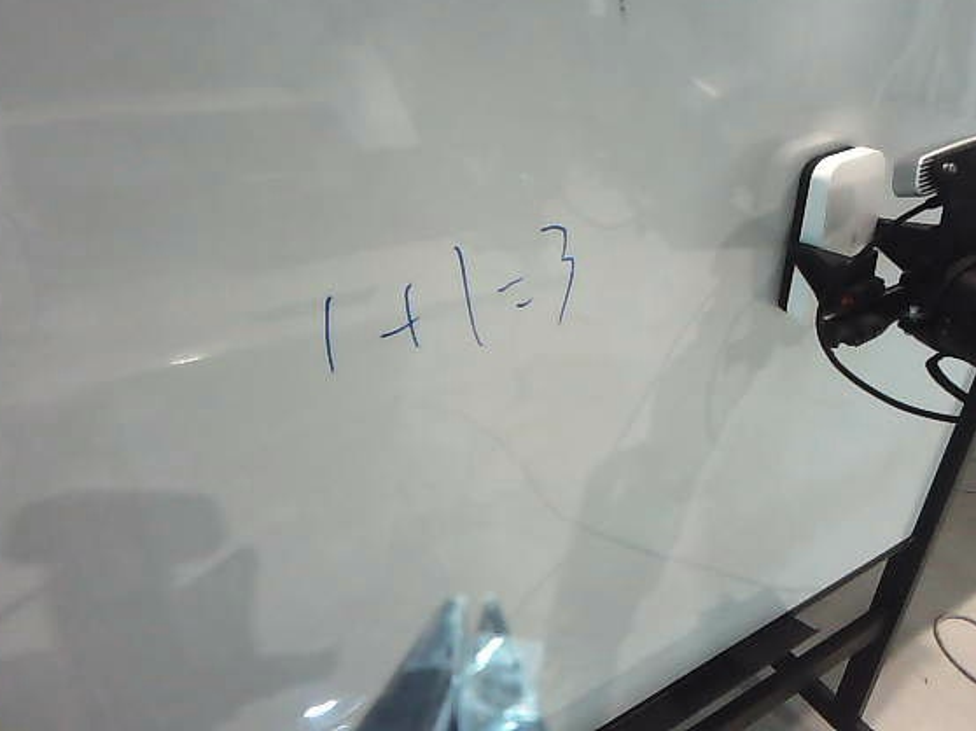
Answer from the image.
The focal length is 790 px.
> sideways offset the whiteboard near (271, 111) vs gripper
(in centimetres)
10.4 cm to the left.
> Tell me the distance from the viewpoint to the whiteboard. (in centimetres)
31.9 cm.
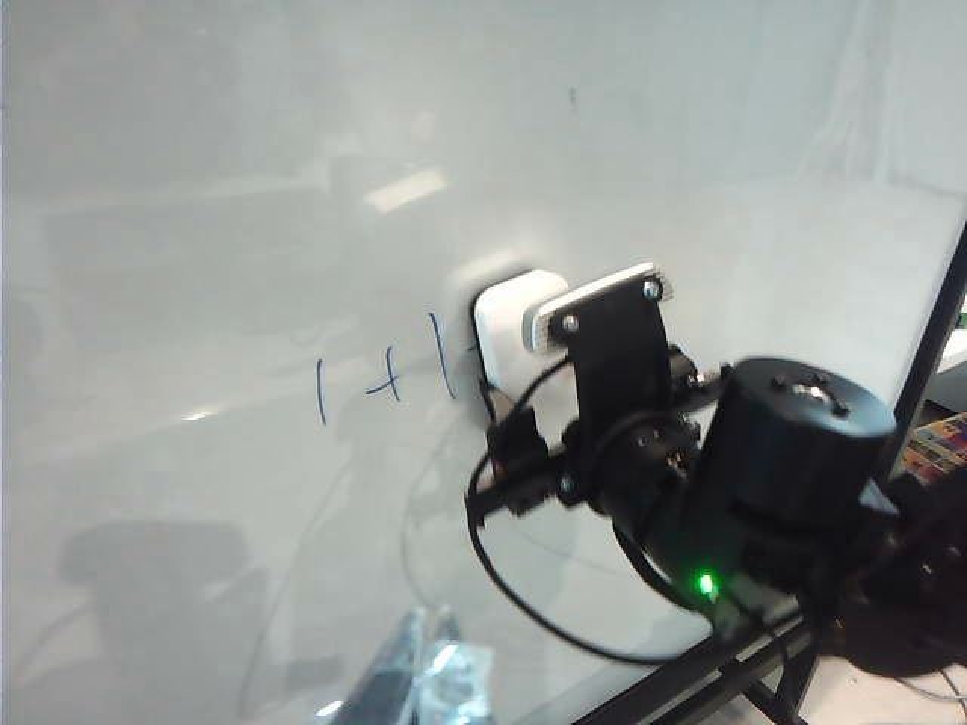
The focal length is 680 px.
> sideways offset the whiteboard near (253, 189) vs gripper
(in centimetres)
10.3 cm to the left.
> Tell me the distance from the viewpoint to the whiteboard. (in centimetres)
31.2 cm.
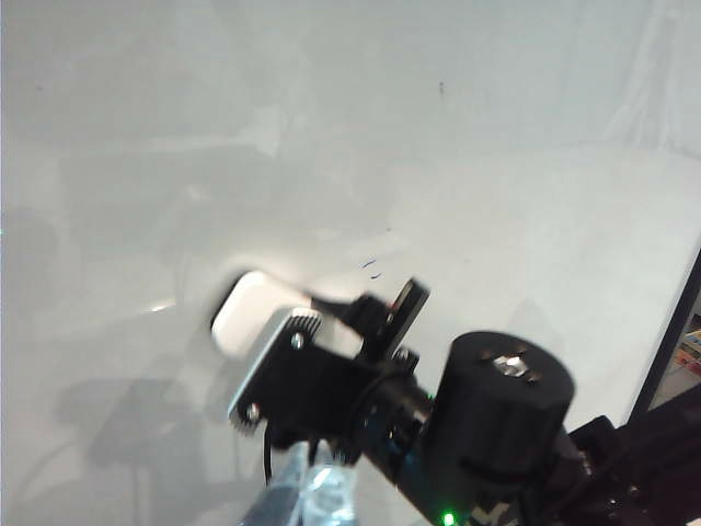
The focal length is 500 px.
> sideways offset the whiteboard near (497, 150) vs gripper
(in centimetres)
12.8 cm to the right.
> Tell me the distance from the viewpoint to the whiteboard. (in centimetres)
44.1 cm.
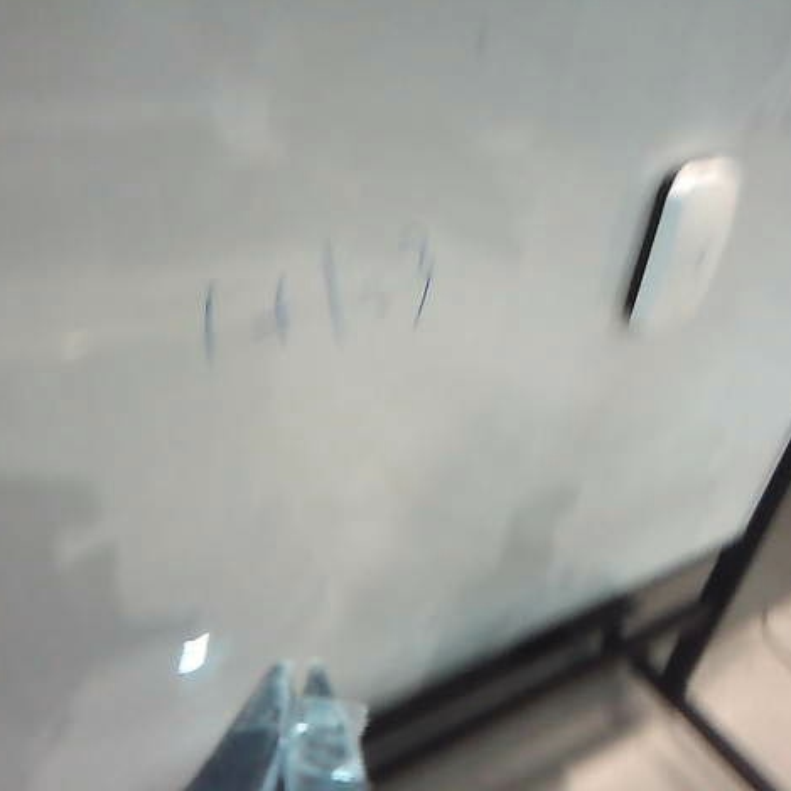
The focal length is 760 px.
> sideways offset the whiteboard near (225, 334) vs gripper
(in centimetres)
7.3 cm to the left.
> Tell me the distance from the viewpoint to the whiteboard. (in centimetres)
41.3 cm.
